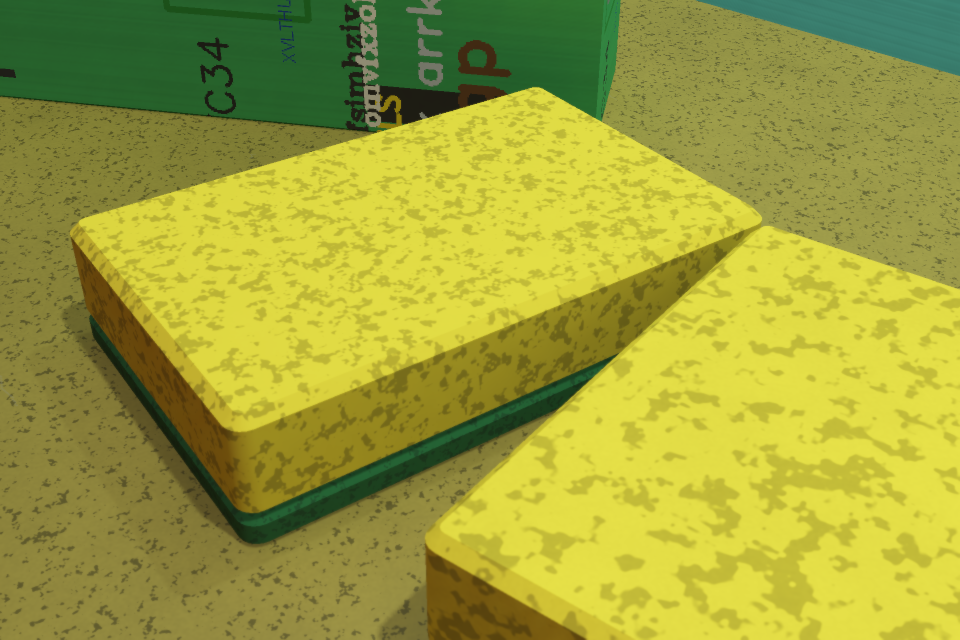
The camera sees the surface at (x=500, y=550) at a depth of 0.151 metres.
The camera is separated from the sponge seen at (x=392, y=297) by 0.202 metres.
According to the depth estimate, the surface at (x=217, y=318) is 0.196 metres from the camera.
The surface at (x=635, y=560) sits 0.149 metres from the camera.
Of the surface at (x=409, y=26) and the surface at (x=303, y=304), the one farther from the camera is the surface at (x=409, y=26).
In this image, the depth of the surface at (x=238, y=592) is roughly 0.182 metres.
